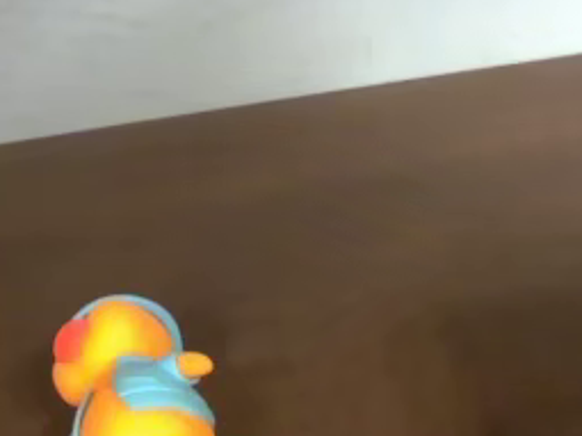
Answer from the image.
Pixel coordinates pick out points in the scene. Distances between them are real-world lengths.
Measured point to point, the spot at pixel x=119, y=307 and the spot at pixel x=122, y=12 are 33.1 cm apart.
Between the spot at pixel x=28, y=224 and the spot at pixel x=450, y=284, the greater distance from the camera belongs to the spot at pixel x=28, y=224.
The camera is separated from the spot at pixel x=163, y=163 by 55.3 cm.
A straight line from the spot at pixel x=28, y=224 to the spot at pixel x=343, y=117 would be 24.7 cm long.
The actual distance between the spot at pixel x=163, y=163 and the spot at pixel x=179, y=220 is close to 8.6 cm.
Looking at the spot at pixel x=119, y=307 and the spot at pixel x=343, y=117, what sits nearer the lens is the spot at pixel x=119, y=307.
